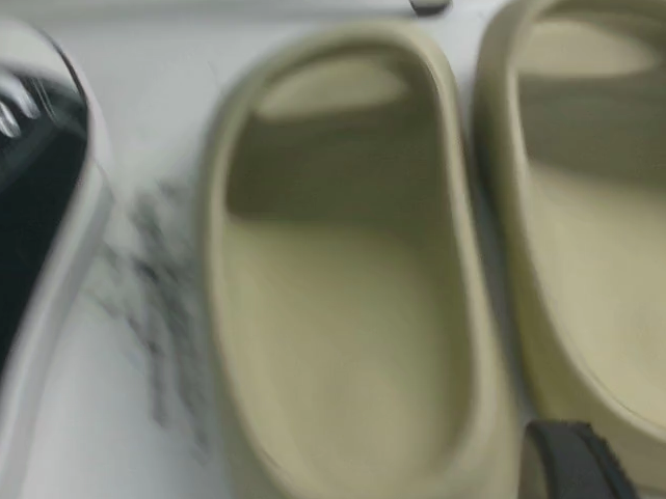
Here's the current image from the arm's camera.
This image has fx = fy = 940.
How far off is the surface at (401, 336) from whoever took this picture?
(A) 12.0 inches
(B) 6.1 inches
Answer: A
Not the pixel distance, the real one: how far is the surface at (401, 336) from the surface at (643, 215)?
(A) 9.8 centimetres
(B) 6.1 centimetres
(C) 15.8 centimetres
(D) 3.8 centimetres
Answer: A
